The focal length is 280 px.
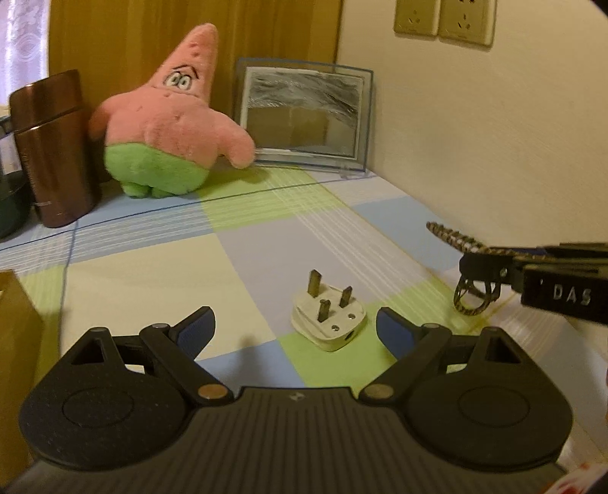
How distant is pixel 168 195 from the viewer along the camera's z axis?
34.4cm

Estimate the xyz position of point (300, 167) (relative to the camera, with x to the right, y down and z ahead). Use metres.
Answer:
(0.006, -0.117, 0.440)

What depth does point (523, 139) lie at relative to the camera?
0.232 meters

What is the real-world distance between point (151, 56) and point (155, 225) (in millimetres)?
260

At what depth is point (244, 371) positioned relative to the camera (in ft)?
0.568

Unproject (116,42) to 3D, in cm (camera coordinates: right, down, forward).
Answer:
(-25.7, -28.5, 26.8)

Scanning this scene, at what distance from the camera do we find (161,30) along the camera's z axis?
293 mm

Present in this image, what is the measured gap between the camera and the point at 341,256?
0.916ft

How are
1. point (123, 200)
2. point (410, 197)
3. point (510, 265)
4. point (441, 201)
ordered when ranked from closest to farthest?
point (510, 265)
point (123, 200)
point (441, 201)
point (410, 197)

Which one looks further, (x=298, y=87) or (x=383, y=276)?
(x=298, y=87)

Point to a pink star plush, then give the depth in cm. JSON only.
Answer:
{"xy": [171, 125], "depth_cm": 28.1}

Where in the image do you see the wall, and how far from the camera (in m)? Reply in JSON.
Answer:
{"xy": [494, 152], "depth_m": 0.272}

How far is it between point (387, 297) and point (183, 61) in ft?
1.231

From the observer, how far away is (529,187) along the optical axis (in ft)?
0.789

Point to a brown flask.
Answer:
(53, 152)

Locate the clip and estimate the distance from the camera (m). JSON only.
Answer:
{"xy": [448, 236], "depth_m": 0.187}

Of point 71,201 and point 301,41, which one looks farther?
point 301,41

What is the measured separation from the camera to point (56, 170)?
248mm

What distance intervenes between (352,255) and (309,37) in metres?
0.403

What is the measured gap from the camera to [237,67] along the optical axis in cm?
38.2

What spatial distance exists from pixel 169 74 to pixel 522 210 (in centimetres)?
47.5

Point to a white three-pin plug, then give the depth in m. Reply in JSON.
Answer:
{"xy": [329, 323], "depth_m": 0.188}
